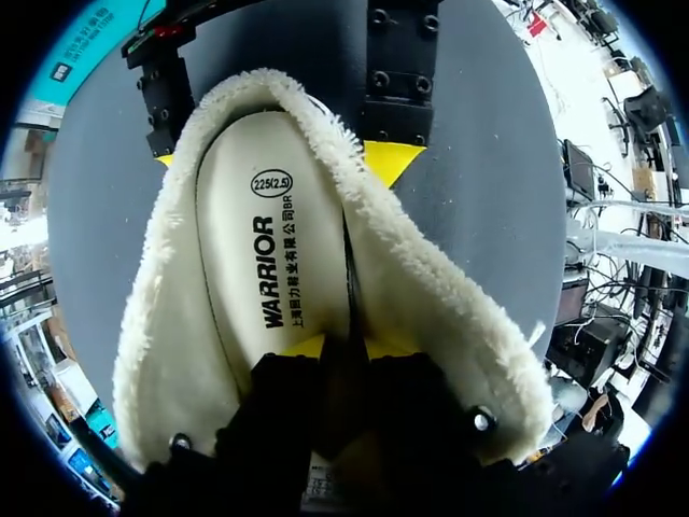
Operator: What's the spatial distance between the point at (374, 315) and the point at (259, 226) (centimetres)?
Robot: Roughly 6.0 centimetres in a straight line.
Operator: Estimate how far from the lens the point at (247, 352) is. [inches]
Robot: About 3.7 inches.
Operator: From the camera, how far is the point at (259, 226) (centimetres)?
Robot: Its depth is about 9.0 centimetres.
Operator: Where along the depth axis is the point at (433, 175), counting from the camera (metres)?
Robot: It's 0.106 metres away.
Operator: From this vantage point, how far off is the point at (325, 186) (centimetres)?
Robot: Its depth is about 9.0 centimetres.
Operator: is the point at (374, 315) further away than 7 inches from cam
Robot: No.
